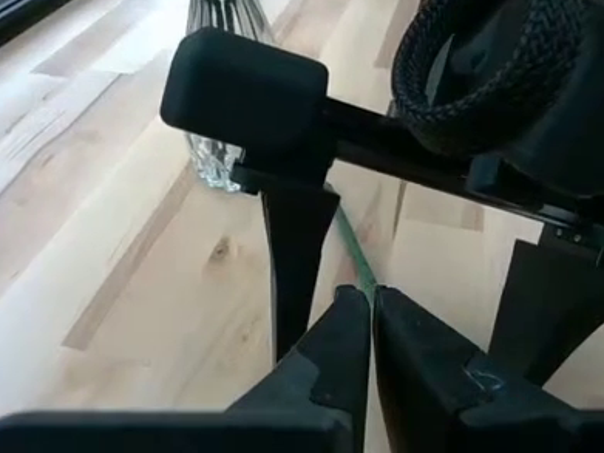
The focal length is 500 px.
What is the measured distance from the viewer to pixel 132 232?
0.887 feet

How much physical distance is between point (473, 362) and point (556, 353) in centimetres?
11.6

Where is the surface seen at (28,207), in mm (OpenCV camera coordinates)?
(-154, -11, 289)

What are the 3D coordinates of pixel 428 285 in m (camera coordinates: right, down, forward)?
(0.060, 0.028, 0.235)

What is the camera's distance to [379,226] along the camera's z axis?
0.863 feet

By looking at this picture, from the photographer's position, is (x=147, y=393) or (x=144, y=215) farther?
(x=144, y=215)

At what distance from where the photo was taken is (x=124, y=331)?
8.96 inches

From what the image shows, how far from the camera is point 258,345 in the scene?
0.715 ft

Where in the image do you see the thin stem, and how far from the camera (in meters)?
(346, 238), 0.258 meters

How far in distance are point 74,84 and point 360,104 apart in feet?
0.711

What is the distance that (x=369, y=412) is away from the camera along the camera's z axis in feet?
0.637

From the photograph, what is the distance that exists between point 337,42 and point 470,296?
26.2cm

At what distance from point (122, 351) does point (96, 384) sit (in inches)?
0.65

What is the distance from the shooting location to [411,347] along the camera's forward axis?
76 millimetres

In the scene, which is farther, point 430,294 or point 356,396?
point 430,294

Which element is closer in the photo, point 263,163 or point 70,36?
point 263,163

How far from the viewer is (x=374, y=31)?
42.0 cm

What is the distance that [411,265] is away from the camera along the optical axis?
243 millimetres
